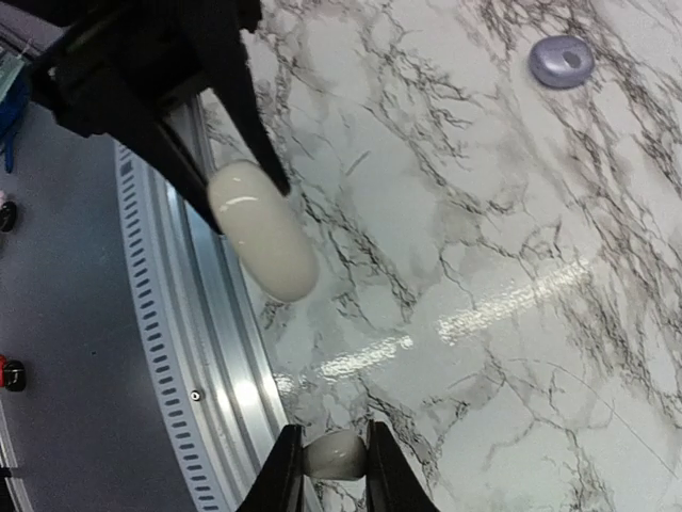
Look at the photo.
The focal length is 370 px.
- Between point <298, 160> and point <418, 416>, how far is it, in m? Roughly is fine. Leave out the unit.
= 0.23
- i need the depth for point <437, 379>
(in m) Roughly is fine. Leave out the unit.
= 0.25
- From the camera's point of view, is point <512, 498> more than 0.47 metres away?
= No.
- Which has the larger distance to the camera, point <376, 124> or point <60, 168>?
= point <60, 168>
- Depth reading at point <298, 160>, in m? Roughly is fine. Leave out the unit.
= 0.31
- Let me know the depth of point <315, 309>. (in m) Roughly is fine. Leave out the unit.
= 0.28
